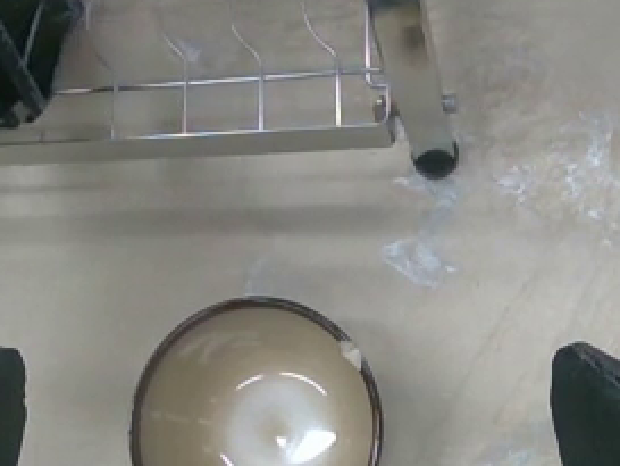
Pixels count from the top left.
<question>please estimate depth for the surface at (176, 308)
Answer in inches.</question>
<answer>18.2in</answer>
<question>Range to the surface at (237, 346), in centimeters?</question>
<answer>41.6cm</answer>
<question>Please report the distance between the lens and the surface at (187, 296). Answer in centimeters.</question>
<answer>46.2cm</answer>
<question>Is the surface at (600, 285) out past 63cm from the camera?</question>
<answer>No</answer>
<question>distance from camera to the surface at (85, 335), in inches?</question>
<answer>18.5in</answer>
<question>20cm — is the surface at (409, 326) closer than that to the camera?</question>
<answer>No</answer>
